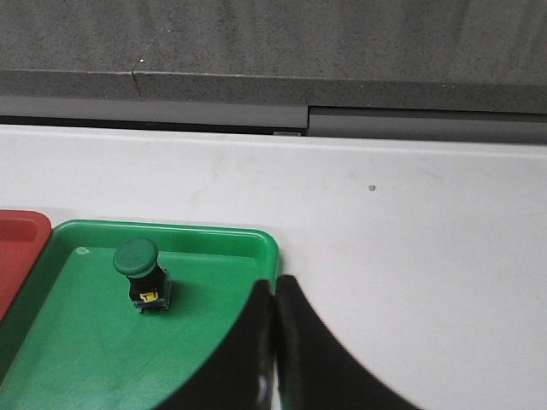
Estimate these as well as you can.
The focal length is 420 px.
Estimate how far from the lens the green button is.
Answer: 37 cm.
need width of the green button
Answer: 4 cm.
How far off is the green button at [135, 258] from the red tray at [26, 230]?
Answer: 19 cm.
From the camera, how far is the red tray?
Answer: 47 cm.
